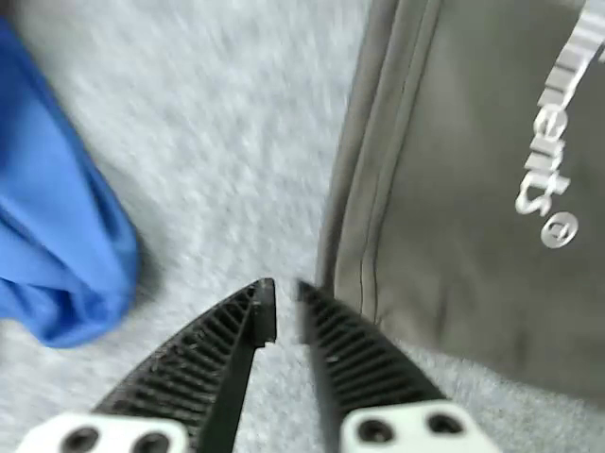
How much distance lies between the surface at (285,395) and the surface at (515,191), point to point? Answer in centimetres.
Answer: 14.1 cm.
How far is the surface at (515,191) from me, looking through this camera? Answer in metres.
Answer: 0.189 m.
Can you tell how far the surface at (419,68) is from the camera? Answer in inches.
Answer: 7.2 in.
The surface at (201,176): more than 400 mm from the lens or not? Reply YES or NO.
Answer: NO.
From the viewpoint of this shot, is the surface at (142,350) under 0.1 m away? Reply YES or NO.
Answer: NO.
